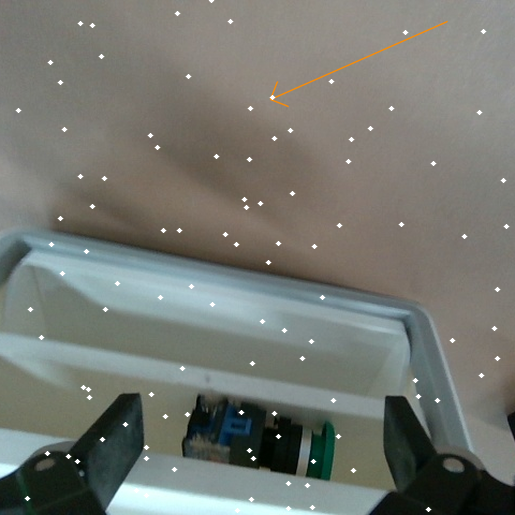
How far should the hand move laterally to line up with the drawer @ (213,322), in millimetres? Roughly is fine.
left 42

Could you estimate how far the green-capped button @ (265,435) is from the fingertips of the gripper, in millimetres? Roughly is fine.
58

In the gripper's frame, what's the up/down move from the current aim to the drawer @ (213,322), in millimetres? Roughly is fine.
up 10

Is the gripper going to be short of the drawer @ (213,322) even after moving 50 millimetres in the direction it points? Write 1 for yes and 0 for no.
1

